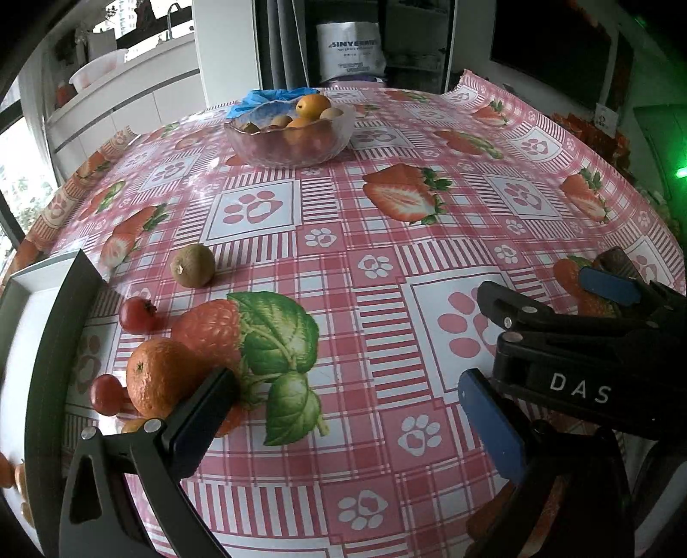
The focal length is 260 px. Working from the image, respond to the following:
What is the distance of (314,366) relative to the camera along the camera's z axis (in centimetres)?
11.9

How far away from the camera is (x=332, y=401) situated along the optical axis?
0.110 meters

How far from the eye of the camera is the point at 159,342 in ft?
0.306

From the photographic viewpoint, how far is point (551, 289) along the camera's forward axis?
0.145m

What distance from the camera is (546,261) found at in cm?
16.1

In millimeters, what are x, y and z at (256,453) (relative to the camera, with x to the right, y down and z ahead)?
(-38, 69, 94)

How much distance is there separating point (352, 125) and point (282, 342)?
21.7 cm

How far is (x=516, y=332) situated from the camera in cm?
7.7

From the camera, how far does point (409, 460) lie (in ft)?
0.306

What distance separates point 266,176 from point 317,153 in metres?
0.051

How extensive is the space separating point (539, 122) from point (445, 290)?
38.6 centimetres

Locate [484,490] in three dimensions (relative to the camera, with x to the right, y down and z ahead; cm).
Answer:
(6.1, 8.7, 8.1)

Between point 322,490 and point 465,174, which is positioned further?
point 465,174

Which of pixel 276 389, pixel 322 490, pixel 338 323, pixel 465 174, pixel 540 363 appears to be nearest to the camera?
pixel 540 363

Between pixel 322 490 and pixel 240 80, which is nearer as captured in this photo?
pixel 322 490

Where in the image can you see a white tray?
(25, 292)

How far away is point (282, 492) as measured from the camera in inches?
3.34

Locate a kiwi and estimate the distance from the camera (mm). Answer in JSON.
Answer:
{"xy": [192, 265], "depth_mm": 130}

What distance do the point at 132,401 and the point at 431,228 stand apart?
0.658ft
